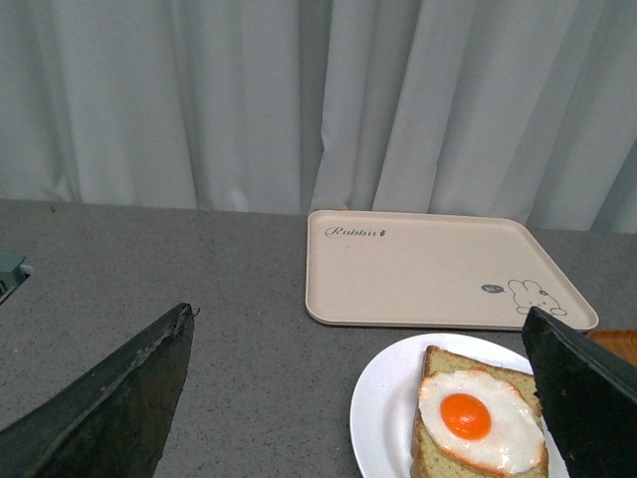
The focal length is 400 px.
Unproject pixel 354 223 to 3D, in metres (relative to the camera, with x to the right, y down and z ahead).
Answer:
(0.063, -0.037, 0.681)

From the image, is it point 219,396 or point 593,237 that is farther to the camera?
point 593,237

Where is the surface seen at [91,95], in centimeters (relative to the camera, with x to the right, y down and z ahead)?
(-34.0, -22.4, 59.0)

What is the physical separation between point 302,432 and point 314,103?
1.502 ft

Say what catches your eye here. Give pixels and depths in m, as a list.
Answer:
- plate (383, 408): 0.368 m

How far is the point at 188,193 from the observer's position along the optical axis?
2.261 feet

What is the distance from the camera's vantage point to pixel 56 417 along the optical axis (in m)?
0.06

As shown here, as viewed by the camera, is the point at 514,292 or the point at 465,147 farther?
the point at 465,147

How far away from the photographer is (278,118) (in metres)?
0.60

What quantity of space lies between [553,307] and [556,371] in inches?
20.87

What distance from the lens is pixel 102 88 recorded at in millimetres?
585

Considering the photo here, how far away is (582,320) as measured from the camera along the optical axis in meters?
0.52

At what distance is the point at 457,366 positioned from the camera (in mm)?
391

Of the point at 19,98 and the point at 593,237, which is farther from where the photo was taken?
the point at 593,237

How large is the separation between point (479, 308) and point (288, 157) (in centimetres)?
36.4

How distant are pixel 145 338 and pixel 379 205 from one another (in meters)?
0.63

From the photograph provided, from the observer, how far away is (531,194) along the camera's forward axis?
0.69 metres

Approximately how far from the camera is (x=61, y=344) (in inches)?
17.01
